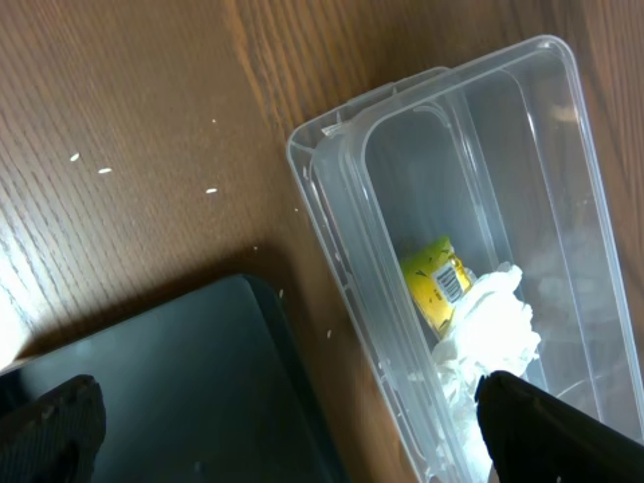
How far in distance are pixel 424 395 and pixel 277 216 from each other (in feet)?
0.50

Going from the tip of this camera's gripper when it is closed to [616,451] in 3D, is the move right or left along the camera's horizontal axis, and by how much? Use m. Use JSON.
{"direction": "right", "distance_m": 0.050}

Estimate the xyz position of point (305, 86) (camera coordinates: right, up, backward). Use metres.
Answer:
(-0.012, 0.106, -0.298)

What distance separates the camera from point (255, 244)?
0.30 m

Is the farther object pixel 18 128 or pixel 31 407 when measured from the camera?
pixel 18 128

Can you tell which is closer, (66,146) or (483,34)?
(66,146)

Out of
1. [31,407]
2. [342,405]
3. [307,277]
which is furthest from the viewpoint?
[342,405]

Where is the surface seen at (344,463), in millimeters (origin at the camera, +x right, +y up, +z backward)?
(17, -178, -350)

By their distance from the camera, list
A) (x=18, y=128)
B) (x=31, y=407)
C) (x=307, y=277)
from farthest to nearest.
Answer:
(x=307, y=277) → (x=18, y=128) → (x=31, y=407)

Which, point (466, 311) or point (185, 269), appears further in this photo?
point (466, 311)

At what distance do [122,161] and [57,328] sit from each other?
115 millimetres

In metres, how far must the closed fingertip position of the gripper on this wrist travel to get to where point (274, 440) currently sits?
0.26

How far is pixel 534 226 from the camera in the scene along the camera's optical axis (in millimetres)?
350

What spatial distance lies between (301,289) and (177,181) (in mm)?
115

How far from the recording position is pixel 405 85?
0.32m

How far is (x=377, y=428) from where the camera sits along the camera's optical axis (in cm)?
35.9

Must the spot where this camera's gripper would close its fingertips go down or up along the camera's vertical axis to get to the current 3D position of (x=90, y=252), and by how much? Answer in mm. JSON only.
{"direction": "up", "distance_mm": 27}

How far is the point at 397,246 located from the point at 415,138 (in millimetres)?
81

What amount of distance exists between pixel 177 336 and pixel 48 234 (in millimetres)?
104

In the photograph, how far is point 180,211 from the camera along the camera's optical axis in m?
0.28

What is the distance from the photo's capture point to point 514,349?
1.082 ft

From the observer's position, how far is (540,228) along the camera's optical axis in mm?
347

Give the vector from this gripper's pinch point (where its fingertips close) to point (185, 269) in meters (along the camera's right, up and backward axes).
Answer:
(-0.083, 0.016, -0.193)

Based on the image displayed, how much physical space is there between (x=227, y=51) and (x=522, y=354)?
299 millimetres

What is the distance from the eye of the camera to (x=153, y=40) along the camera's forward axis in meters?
0.26

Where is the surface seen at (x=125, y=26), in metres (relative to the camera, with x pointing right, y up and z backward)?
(-0.119, 0.130, -0.253)

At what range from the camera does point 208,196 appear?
0.938 ft
